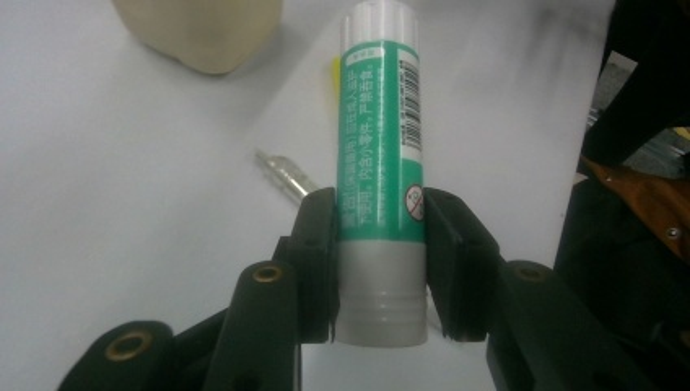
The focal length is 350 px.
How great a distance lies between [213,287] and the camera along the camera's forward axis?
0.171 metres

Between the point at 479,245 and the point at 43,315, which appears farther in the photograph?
the point at 43,315

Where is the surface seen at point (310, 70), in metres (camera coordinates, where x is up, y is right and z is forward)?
(0.085, -0.024, 0.240)

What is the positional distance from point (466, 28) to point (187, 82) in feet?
0.725

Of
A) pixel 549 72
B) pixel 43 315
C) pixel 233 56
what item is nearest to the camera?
pixel 43 315

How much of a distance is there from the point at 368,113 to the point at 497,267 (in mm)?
50

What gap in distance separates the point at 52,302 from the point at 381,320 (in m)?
0.157

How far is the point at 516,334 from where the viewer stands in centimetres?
6.2

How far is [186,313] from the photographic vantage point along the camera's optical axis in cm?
16.4

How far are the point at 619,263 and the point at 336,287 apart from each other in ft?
1.041

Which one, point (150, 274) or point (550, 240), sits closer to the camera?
point (150, 274)

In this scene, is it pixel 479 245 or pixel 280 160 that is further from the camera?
pixel 280 160

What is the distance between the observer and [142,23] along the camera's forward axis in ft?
0.642

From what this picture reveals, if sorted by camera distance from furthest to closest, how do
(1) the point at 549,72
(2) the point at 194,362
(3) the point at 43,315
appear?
(1) the point at 549,72, (3) the point at 43,315, (2) the point at 194,362

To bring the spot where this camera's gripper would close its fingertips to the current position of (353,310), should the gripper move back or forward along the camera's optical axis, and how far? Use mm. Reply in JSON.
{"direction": "back", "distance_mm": 26}

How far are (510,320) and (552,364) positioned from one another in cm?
1.6

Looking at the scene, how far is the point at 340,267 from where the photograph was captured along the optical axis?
91 millimetres

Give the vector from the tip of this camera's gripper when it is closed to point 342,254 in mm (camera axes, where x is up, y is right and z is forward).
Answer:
(-8, -10, -22)

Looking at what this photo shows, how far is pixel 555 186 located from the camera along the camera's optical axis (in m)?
0.237

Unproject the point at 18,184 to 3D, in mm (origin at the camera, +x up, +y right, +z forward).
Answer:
(5, -162, 174)

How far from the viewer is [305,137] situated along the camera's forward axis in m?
0.217

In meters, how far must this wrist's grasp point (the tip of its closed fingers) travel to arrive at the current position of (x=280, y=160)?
0.101

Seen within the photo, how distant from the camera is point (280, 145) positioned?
8.32 inches

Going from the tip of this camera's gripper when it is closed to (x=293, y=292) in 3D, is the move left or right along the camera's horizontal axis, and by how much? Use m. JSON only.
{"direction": "left", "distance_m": 0.019}

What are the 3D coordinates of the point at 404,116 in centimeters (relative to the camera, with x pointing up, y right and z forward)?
(2.1, 1.6, 9.6)

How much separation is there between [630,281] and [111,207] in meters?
0.373

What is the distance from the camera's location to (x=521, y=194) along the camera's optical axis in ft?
0.753
